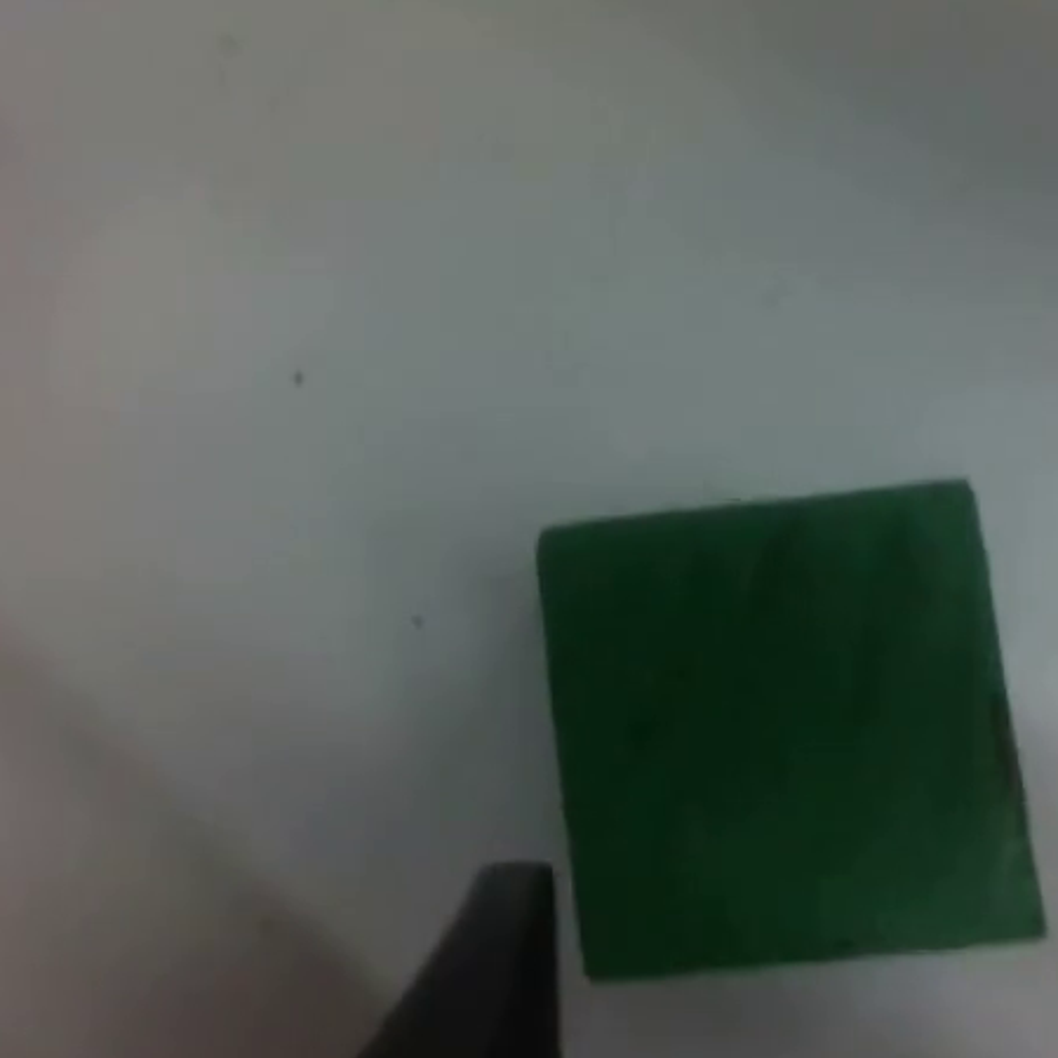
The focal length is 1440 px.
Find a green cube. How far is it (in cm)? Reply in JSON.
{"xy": [786, 727], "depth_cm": 15.1}
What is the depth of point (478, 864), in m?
0.202
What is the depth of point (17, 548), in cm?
21.2
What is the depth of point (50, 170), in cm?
22.0
